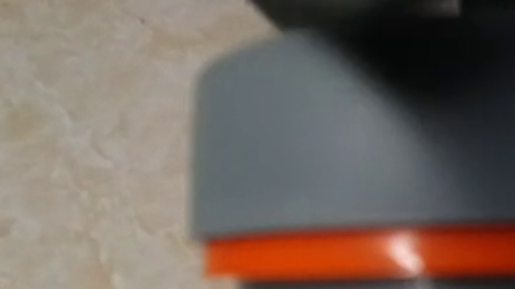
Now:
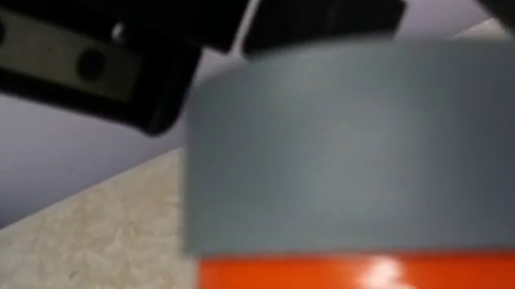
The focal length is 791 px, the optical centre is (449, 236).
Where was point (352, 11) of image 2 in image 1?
out of view
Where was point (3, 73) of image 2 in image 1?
moved
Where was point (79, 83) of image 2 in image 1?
moved
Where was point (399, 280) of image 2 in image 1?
moved
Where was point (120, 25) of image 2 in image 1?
out of view
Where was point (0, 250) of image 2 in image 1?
out of view
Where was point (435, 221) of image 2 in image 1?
moved
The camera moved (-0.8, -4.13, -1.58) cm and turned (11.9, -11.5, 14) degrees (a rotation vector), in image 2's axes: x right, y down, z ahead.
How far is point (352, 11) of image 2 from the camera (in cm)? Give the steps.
Same point in image 1: out of view, so can't triangulate
Depth ≈ 12.9 cm
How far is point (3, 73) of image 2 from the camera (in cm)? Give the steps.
Same point in image 1: it moved, so can't triangulate
Depth ≈ 11.3 cm
